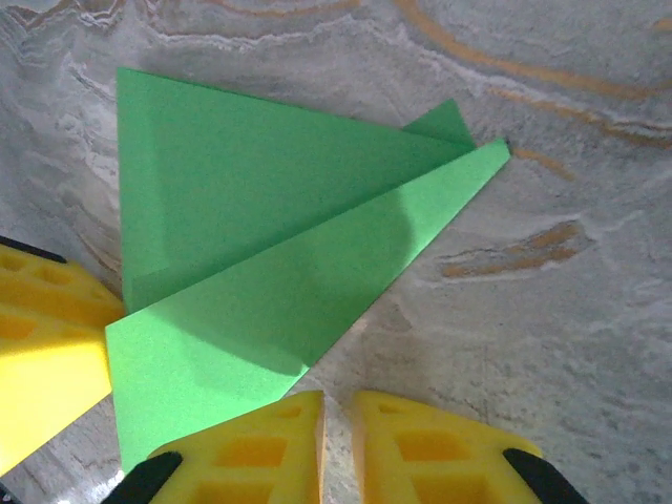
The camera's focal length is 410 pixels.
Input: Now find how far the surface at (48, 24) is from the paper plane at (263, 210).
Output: 10.5 cm
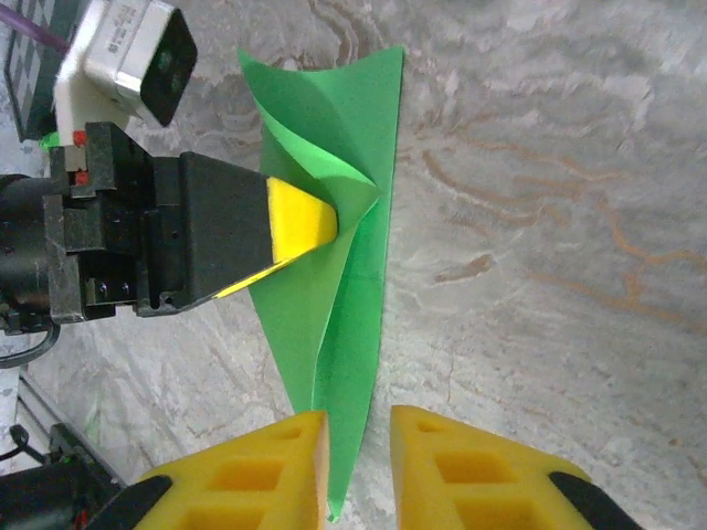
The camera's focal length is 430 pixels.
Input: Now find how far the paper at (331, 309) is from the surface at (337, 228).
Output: 3.8 cm
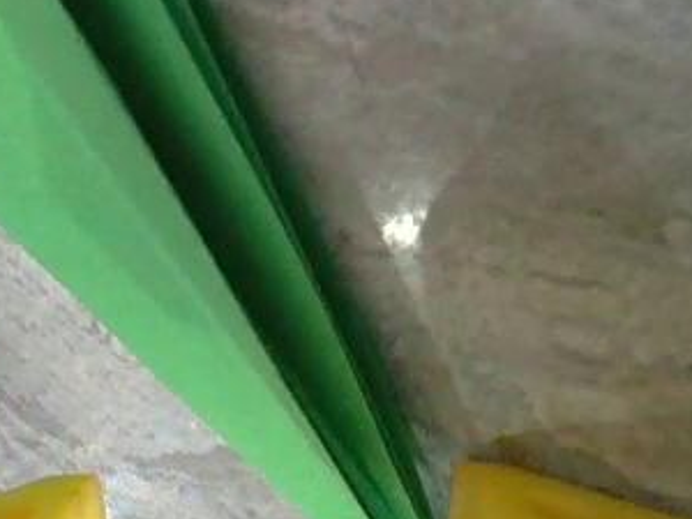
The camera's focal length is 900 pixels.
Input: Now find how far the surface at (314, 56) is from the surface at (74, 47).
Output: 3.5 cm
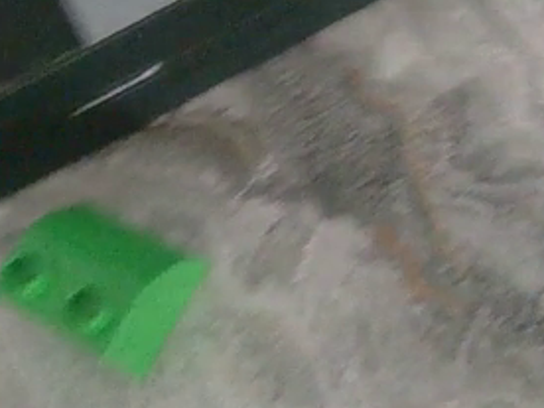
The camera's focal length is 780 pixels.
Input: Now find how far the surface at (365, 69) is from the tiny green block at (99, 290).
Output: 9.2 cm
